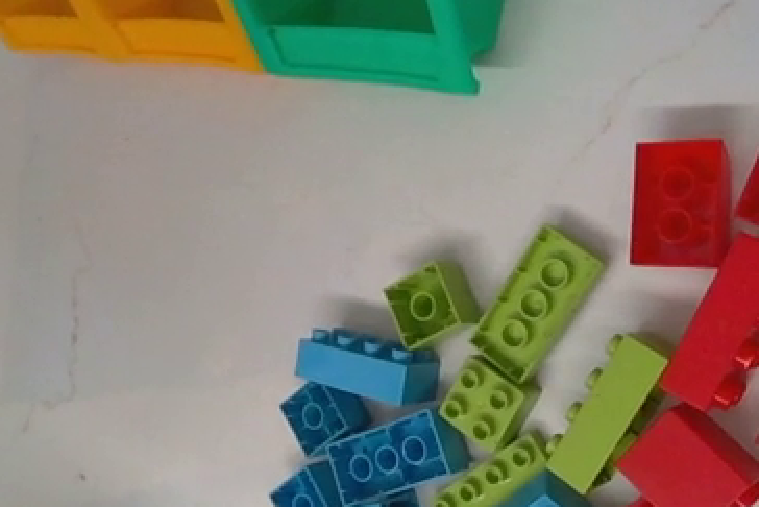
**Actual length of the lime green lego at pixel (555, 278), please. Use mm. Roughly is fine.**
63 millimeters

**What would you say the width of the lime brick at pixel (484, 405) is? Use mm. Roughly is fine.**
34 millimeters

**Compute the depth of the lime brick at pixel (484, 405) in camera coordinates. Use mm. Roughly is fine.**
359 millimeters

